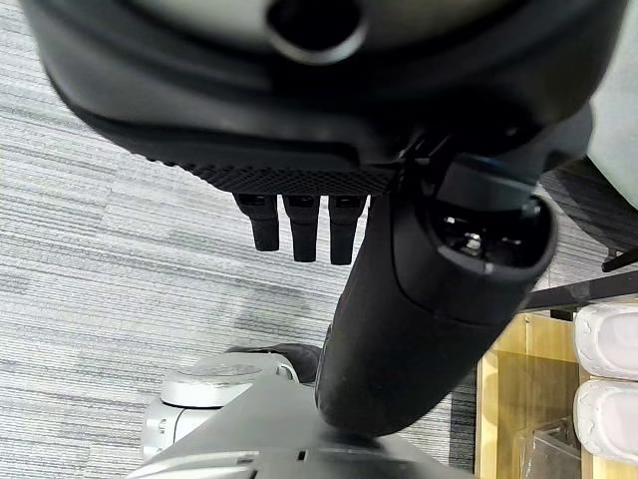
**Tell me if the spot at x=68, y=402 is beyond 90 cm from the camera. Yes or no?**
no

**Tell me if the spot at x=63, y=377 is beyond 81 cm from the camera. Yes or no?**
no

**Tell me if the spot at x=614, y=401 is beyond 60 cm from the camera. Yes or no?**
no

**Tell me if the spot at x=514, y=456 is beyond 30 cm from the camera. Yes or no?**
yes

